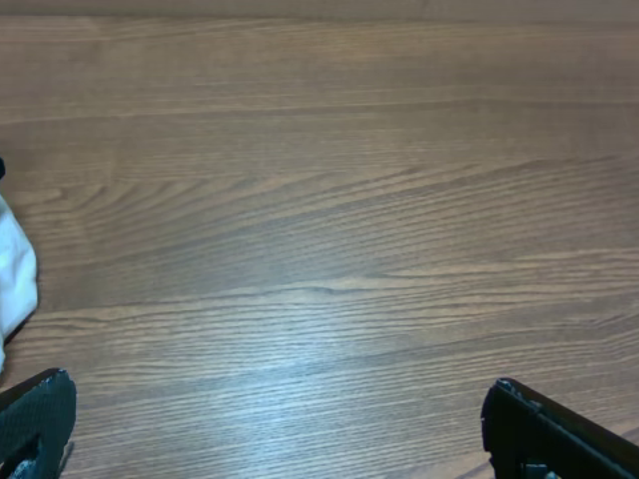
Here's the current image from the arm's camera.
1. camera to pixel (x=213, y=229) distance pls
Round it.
40 cm
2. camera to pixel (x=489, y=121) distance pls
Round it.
55 cm
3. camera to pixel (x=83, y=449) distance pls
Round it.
29 cm
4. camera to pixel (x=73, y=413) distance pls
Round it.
9 cm
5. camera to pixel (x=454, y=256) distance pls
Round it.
44 cm
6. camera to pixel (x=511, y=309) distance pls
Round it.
43 cm
